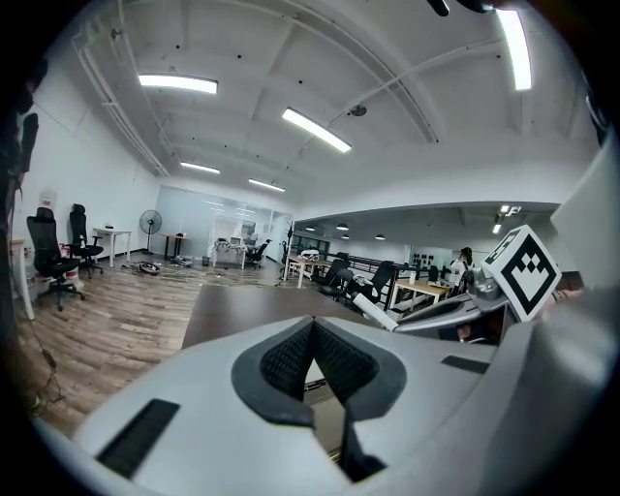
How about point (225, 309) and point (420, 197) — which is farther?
point (420, 197)

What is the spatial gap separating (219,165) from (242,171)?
86.4 centimetres

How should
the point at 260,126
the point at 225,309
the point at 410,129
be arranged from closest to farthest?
the point at 225,309 < the point at 410,129 < the point at 260,126

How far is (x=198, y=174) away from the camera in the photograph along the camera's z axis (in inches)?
156.93

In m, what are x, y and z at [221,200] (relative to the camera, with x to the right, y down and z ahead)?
(-3.137, -1.675, 4.557)

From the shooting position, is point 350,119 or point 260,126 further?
point 260,126

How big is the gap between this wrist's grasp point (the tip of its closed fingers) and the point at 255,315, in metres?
0.587

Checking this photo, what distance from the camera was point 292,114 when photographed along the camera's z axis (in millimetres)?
1525

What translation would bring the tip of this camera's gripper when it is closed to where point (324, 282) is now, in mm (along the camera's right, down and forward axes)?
(263, 646, 2751)

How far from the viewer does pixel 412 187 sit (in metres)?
2.244

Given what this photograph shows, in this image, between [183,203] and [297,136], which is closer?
[297,136]

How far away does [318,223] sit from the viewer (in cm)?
567.3

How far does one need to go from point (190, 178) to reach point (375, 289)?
6234 millimetres

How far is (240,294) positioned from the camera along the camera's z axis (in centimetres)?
77.4

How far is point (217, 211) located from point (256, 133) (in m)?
2.943

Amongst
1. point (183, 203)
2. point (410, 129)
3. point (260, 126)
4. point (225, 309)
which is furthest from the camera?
point (183, 203)

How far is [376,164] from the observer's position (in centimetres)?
290.9

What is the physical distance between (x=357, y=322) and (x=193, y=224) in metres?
5.541

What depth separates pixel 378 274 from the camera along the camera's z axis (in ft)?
8.388

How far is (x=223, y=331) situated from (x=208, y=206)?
5358 millimetres

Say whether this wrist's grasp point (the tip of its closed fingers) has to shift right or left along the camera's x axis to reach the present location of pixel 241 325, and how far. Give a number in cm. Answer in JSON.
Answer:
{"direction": "left", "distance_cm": 26.3}

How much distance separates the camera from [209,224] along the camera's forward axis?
4413 mm

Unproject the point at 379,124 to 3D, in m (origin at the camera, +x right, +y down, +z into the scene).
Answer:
(1.278, -2.292, 2.089)

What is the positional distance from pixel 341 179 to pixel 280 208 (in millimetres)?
2715

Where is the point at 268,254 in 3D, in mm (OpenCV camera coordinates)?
(-1692, 279, 5806)

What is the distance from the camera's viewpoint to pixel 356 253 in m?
5.398

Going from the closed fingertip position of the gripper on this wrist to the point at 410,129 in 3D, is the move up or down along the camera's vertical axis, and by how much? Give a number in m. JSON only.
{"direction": "up", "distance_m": 2.222}
